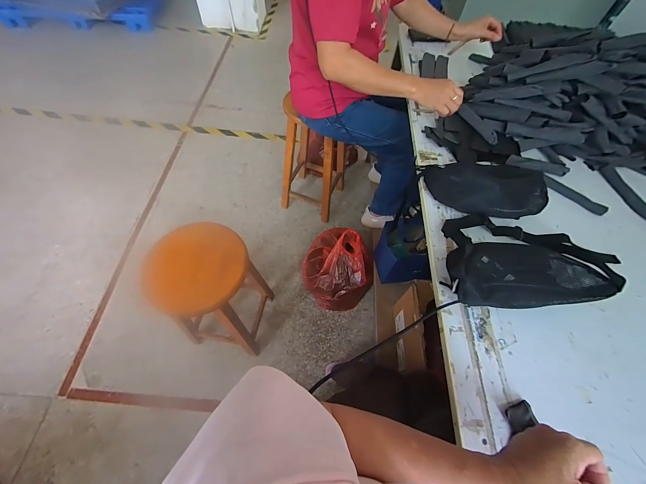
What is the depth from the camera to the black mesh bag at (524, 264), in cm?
54.1
